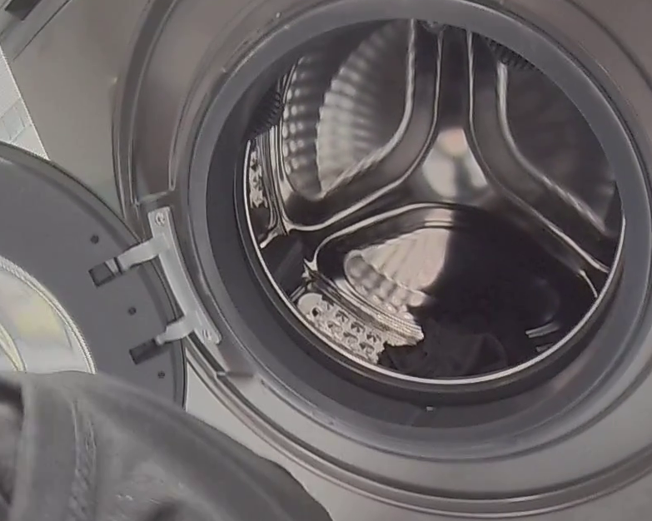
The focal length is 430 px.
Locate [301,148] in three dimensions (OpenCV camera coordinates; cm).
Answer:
(-2.9, -15.4, 61.4)

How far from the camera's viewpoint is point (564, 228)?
0.505 m

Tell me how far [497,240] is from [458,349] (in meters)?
0.178

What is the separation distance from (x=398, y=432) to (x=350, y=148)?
36.8 cm

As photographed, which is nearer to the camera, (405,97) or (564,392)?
(564,392)

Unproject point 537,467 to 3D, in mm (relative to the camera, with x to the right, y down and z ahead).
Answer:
(166, 142, 294)

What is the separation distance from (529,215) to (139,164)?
422 mm

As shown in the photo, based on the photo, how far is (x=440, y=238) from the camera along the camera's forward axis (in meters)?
0.579

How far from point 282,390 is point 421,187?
31.1 centimetres

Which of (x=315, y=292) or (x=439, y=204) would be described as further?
(x=315, y=292)

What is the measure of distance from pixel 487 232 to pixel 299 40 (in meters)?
0.374

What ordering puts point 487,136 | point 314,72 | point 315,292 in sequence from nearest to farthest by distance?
point 487,136
point 314,72
point 315,292

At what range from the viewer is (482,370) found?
40.7 centimetres

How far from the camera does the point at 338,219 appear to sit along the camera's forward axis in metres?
0.624

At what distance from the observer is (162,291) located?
35.6 centimetres

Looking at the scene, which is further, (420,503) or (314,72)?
(314,72)

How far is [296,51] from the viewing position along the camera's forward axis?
0.263 m

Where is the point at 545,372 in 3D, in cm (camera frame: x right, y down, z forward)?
(17.5, 7.8, 32.6)

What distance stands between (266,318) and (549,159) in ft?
1.163

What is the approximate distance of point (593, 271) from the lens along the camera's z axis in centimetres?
50.8

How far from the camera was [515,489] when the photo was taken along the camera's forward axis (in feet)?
1.008

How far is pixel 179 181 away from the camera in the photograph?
1.088 feet

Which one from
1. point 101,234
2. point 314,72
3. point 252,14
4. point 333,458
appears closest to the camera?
point 252,14
